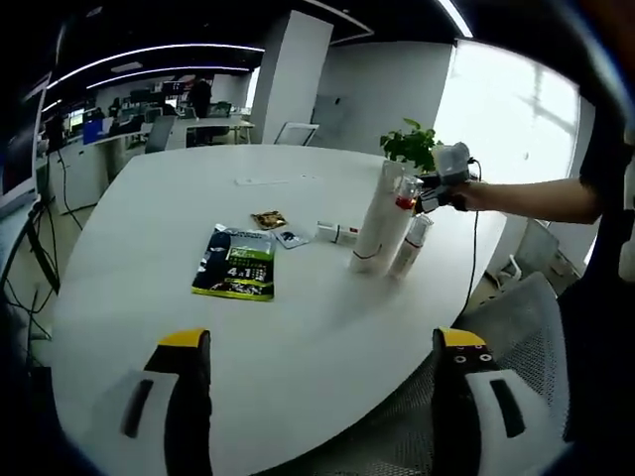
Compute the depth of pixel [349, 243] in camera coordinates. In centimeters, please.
40.9
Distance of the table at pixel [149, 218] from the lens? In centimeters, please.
33.4
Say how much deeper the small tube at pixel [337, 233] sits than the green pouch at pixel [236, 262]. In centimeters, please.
9.5
